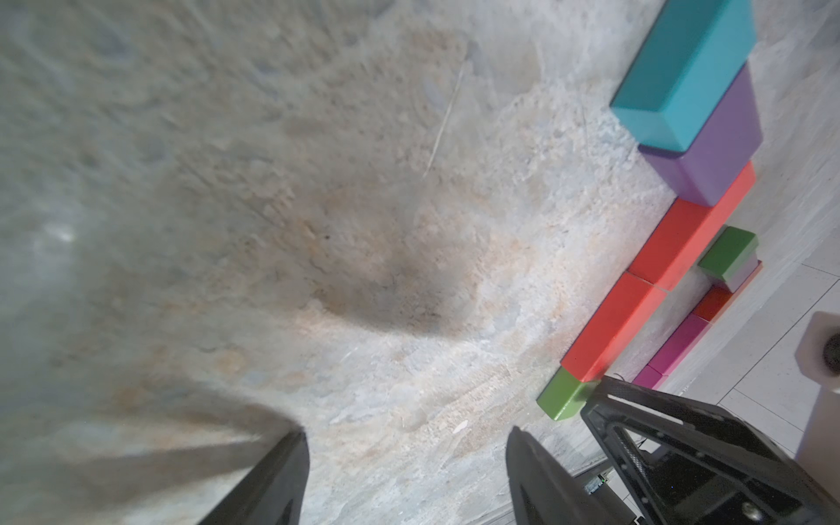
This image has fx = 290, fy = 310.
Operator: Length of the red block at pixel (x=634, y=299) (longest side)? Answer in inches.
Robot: 2.3 inches
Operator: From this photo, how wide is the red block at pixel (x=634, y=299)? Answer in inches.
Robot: 1.0 inches
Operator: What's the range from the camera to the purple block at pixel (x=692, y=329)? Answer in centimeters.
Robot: 26.9 centimeters
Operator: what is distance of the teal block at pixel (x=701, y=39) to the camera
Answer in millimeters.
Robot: 73 millimeters
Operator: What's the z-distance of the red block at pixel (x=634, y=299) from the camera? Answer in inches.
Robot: 5.9 inches
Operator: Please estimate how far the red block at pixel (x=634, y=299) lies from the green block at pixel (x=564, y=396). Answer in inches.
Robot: 2.5 inches
